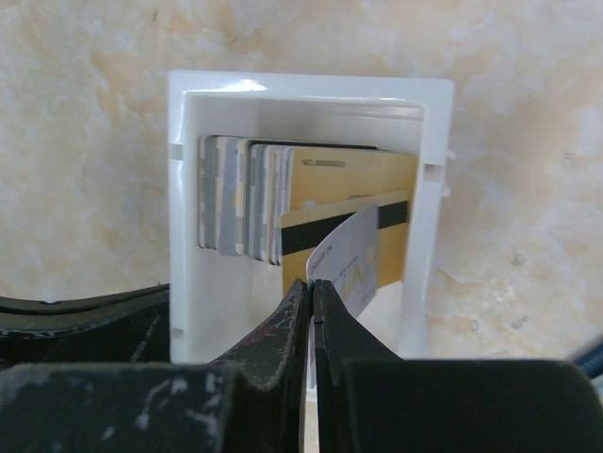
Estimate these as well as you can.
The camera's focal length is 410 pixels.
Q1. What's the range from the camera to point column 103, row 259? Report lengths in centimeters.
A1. About 30.5 centimeters

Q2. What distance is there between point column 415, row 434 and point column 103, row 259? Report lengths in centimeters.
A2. About 31.5 centimeters

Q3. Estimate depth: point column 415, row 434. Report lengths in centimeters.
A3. About 3.0 centimeters

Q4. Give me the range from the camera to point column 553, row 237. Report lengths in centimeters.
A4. About 21.6 centimeters

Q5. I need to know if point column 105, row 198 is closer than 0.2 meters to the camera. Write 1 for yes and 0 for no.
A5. 0

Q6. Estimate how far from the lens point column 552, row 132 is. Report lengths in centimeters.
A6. About 20.7 centimeters

